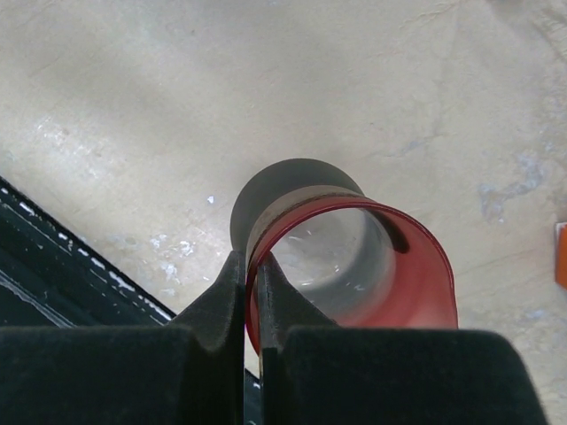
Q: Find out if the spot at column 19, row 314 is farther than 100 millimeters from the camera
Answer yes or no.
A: yes
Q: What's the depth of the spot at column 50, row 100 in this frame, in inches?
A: approximately 11.1 inches
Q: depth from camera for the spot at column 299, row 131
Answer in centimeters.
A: approximately 30.1 centimeters
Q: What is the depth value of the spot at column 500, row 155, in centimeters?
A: approximately 31.7 centimeters
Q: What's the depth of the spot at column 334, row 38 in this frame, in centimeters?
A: approximately 29.0 centimeters
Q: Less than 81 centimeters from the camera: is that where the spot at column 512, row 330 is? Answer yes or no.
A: yes
